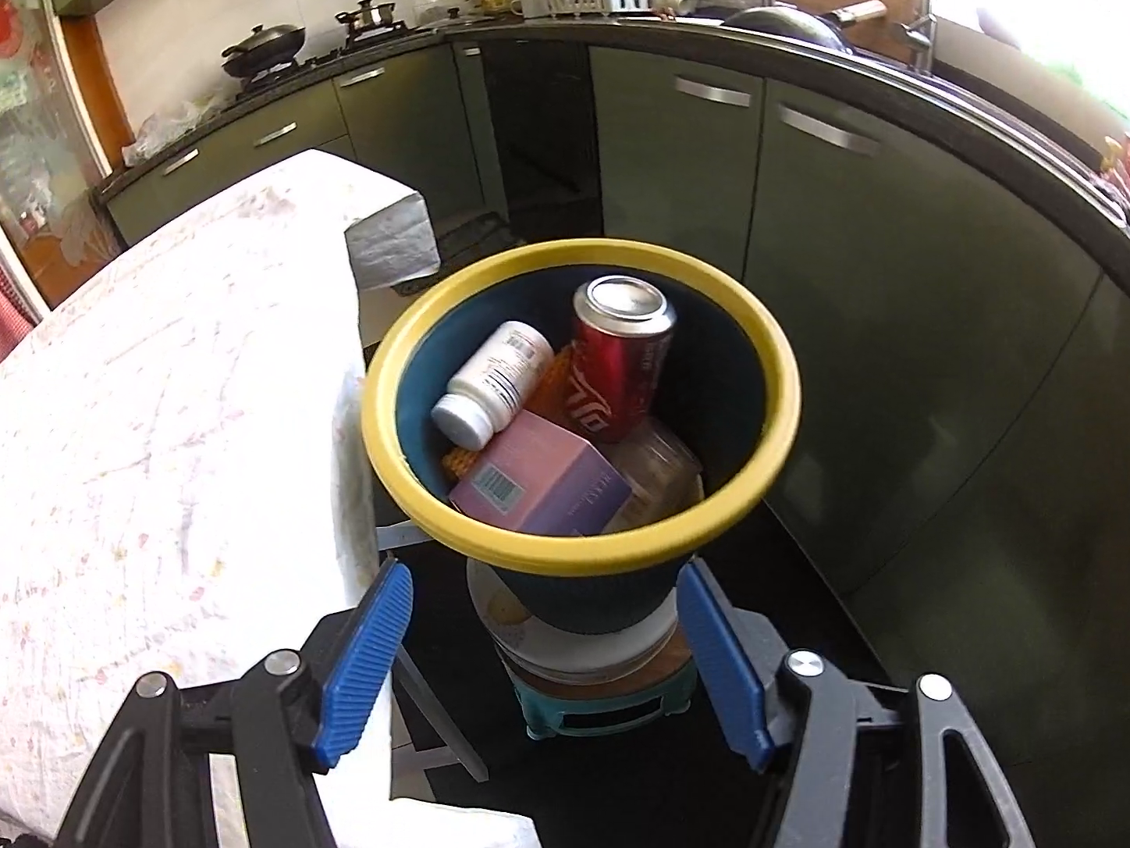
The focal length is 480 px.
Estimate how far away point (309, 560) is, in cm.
17.3
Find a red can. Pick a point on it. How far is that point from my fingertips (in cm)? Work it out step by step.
Where the fingertips would meet: pixel (546, 581), depth ≈ 12.9 cm
Red can: pixel (619, 362), depth ≈ 28.5 cm
Ahead = object depth − fingertip depth = 28.5 − 12.9 = 15.6 cm
Right of the fingertips ≈ 4.5 cm
Down from the fingertips ≈ -8.8 cm
Total distance = √(ahead² + right² + down²) = √(15.6² + 4.5² + (-8.8)²) = 18.5 cm
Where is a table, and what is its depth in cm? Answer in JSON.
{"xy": [158, 374], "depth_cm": 22.6}
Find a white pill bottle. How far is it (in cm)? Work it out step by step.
Position in the image: (495, 383)
Edge pixels: (447, 437), (541, 334)
Size in the image = √((541 − 447)² + (437 − 334)²) = 139 px
Real size ≈ 9.0 cm
Distance from the camera = focal length × real size / size in the image = 480 × 9.0 / 139 = 31.1 cm
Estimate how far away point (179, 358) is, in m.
0.23
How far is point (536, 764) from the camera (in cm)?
66.3
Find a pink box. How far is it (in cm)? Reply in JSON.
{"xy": [541, 485], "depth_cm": 26.2}
